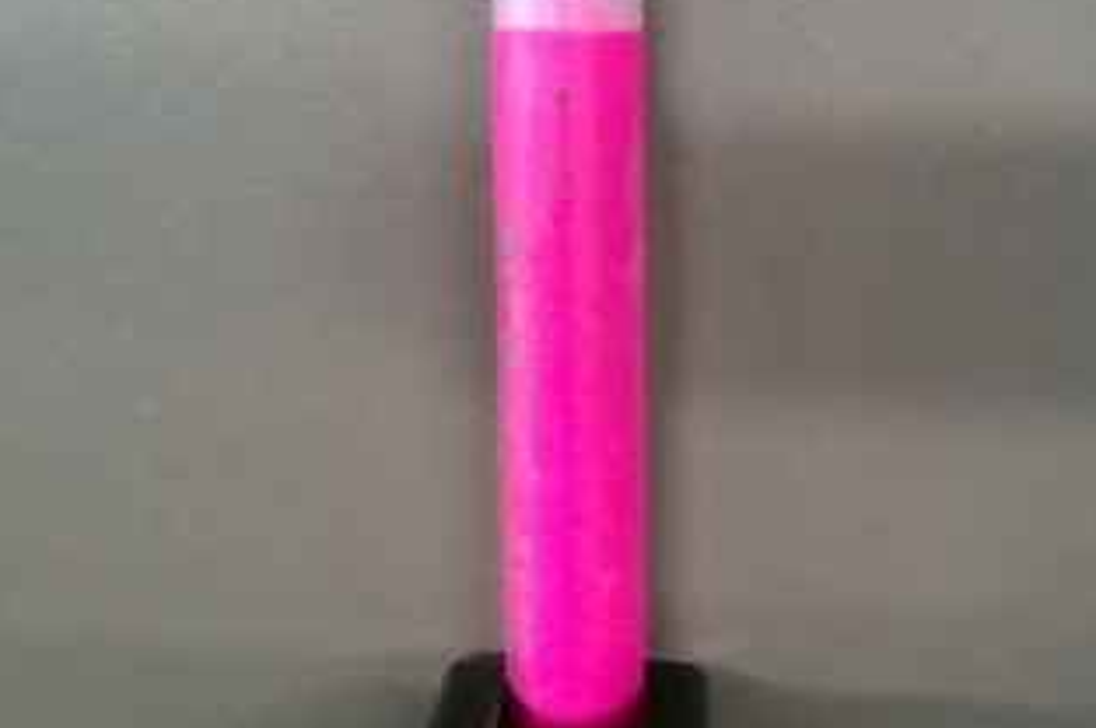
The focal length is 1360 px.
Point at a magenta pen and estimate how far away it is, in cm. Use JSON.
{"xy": [569, 295], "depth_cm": 13.4}
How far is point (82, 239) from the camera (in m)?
0.15
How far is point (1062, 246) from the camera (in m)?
0.15
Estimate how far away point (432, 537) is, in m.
0.16
